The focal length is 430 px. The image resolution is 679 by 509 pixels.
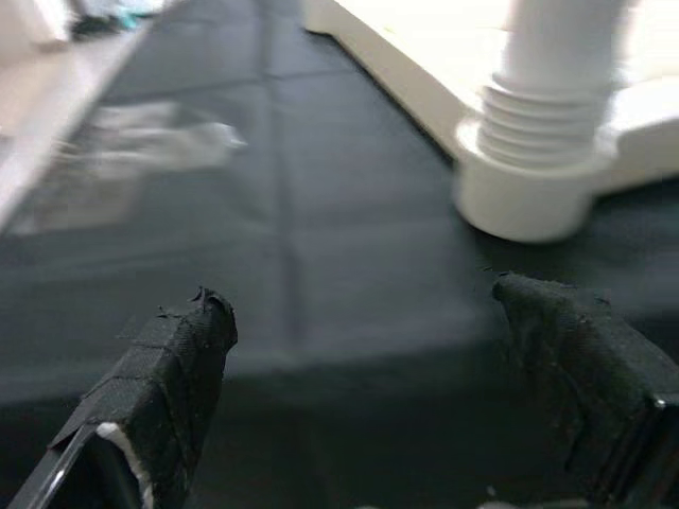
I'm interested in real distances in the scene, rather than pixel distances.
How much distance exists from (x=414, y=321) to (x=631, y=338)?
85 millimetres

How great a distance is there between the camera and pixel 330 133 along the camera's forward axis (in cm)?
25.8

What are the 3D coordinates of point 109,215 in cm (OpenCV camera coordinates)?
(-11.4, -2.0, 21.3)

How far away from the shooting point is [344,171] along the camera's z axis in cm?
22.5

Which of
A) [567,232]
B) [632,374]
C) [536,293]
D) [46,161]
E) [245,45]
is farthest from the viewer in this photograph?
[245,45]

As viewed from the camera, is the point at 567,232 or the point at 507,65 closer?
the point at 507,65

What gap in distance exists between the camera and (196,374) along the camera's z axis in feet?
0.261

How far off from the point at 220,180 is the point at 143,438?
18.2 cm

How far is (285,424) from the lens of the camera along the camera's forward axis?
147 mm

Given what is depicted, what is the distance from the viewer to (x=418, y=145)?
0.781 feet

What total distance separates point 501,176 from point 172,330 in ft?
0.419

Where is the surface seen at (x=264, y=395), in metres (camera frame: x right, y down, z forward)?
(-0.025, 0.045, 0.141)

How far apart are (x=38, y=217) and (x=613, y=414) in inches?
9.76

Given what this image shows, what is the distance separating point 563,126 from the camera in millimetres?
140

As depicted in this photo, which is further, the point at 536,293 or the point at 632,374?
the point at 536,293

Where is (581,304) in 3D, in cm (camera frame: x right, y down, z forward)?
(4.3, 0.9, 7.8)

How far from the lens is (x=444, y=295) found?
15.8cm

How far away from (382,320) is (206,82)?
270mm

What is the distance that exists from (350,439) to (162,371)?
10.2cm

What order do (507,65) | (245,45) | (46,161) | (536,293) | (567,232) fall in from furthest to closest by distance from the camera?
(245,45) → (46,161) → (567,232) → (507,65) → (536,293)

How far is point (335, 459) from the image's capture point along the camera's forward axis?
0.158 meters

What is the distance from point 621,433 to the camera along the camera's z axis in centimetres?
6.4

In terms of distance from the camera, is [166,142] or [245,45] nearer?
[166,142]
